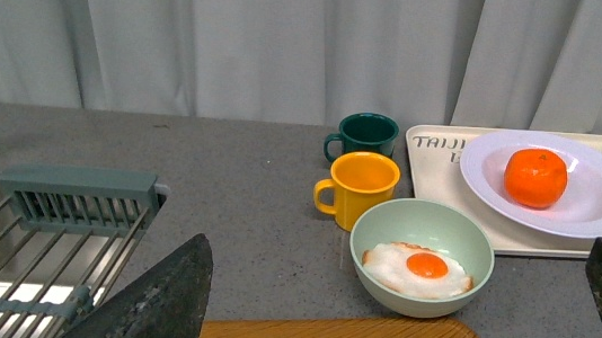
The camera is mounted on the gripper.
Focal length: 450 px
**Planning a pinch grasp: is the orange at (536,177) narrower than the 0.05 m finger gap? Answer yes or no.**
No

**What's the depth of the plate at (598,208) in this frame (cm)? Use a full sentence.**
The plate at (598,208) has a depth from the camera of 57.7 cm.

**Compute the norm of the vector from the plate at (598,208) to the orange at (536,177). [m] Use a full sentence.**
The segment joining the plate at (598,208) and the orange at (536,177) has a length of 0.112 m.

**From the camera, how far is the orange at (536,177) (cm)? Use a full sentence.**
From where the picture was taken, the orange at (536,177) is about 53.8 cm away.

